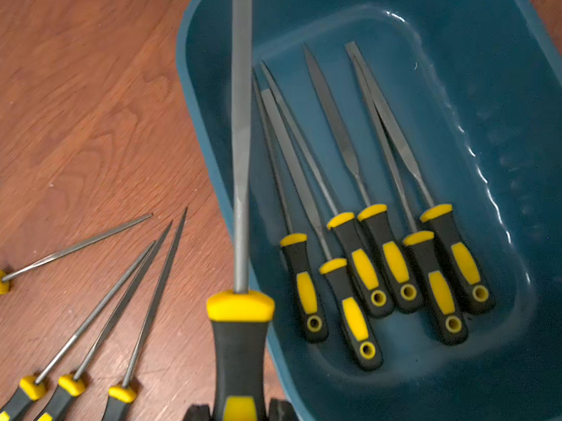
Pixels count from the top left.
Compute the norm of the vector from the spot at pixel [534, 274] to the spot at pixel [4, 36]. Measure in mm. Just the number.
395
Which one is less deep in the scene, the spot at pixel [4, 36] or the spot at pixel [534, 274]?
spot at pixel [534, 274]
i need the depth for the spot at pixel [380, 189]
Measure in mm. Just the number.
232
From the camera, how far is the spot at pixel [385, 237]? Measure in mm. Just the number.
215
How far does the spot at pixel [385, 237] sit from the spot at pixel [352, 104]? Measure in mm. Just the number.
85
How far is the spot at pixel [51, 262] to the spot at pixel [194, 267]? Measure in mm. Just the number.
103
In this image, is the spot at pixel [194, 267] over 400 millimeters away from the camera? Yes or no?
no
